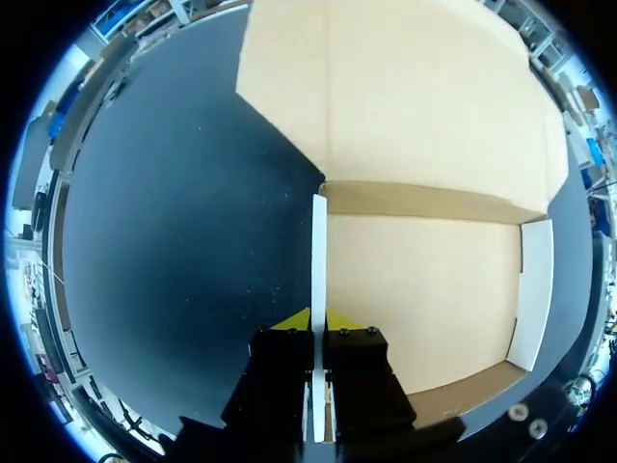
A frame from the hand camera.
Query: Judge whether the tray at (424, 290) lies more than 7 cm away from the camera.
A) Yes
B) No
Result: A
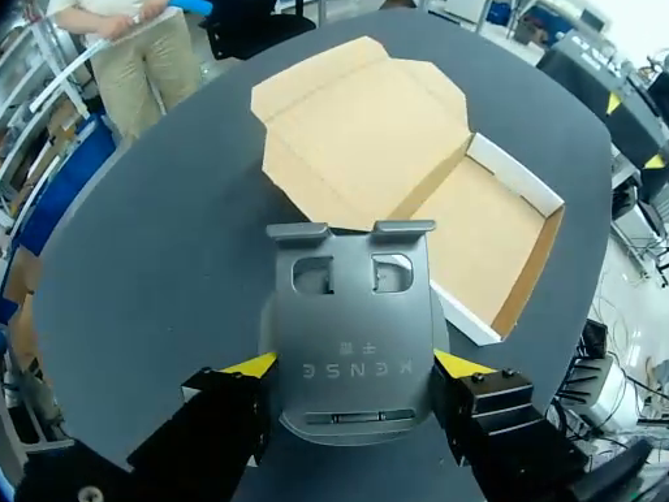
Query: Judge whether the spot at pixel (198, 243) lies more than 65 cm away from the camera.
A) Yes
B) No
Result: B
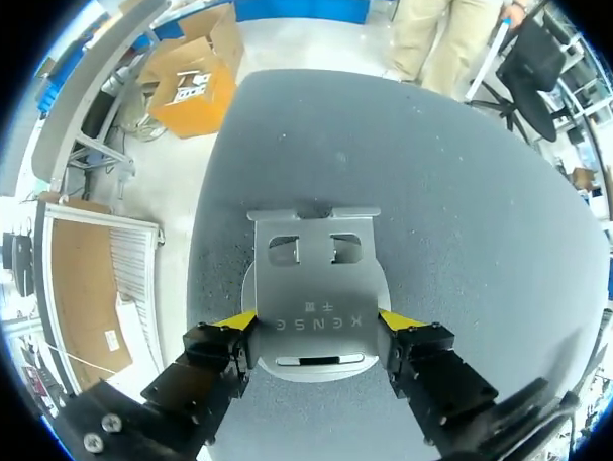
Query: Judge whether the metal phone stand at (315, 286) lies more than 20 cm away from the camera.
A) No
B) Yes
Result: A
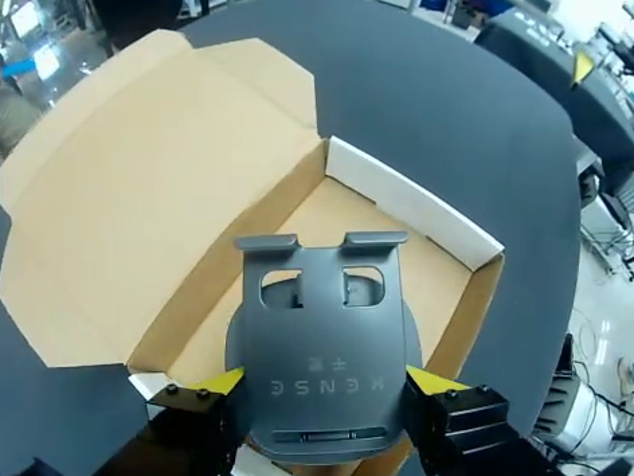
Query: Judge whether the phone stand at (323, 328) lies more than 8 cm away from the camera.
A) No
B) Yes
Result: B
